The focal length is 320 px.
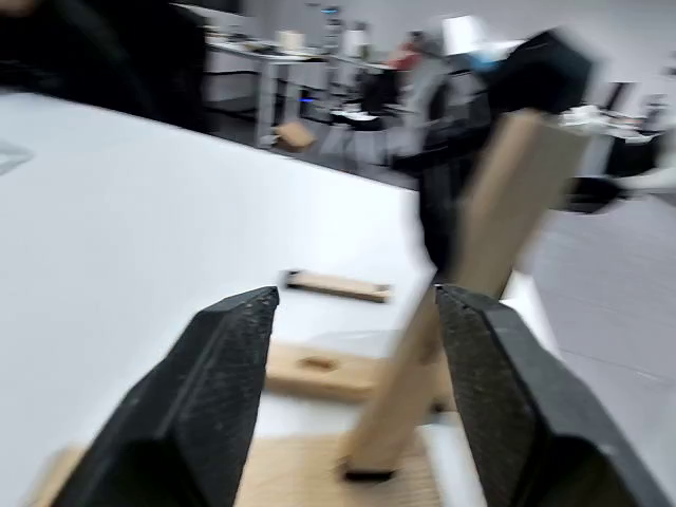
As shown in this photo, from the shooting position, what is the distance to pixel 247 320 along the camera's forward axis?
7.7cm

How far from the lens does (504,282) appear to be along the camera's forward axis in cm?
15.7

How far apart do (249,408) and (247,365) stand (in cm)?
1.1

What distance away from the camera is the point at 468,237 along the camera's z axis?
5.78 inches

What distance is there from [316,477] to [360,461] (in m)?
0.031

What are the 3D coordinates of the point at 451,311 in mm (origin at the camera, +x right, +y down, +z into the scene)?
(29, 10, 87)

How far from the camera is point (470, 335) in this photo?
0.244 ft

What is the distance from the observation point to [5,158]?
47.1 cm

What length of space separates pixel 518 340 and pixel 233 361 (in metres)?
0.058

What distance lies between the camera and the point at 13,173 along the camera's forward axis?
445mm

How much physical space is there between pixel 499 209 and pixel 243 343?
11.7 cm

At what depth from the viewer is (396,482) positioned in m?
0.208

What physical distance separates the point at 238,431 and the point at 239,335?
0.021 m

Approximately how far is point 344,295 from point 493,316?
30.1cm

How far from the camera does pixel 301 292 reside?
0.360m

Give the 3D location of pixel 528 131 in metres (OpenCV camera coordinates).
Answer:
(0.069, -0.054, 0.122)

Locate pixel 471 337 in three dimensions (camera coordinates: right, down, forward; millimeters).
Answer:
(29, 15, 74)

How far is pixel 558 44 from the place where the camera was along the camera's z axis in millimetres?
155
